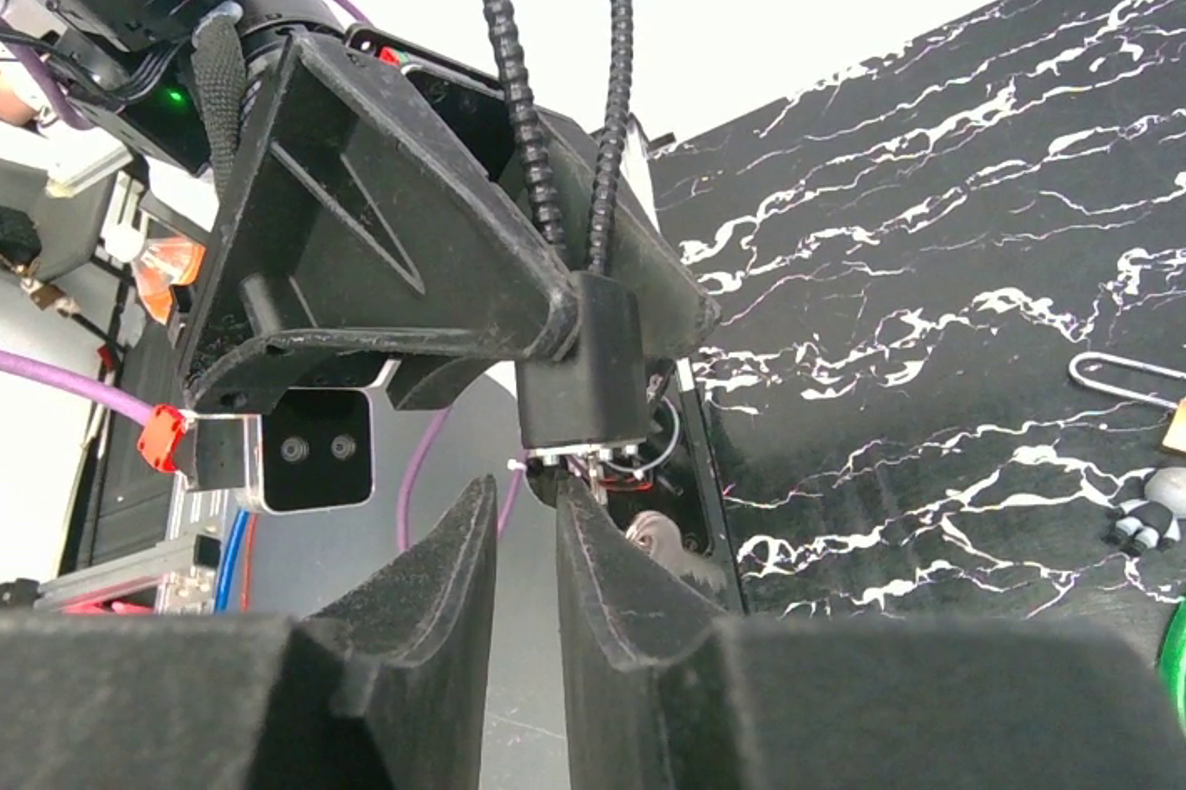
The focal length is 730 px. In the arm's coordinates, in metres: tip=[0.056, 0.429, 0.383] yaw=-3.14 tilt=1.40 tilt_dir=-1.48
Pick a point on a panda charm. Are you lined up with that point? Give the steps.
Panda charm: pixel (1180, 493)
Going straight down, the gripper lands at: (812, 685)
Offset right in the image ≈ 0.202 m
Offset up in the image ≈ 0.077 m
Image right, in the arm's axes = (cos(yaw), sin(yaw)) = (cos(-3.14), sin(-3.14)) = (-1.000, -0.002)
Image up, in the arm's axes = (-sin(yaw), cos(yaw)) = (0.002, -1.000)
Move = offset right * image right + offset up * image up = 0.202 * (-1.000, -0.002) + 0.077 * (0.002, -1.000) = (-0.202, -0.077) m
Target = tip + move = (0.056, 0.429) + (-0.202, -0.077) = (-0.146, 0.352) m
Distance to move = sqrt((-0.202)^2 + (-0.077)^2) = 0.216 m
Lined up (within 0.02 m)? 0.216 >= 0.02, so no
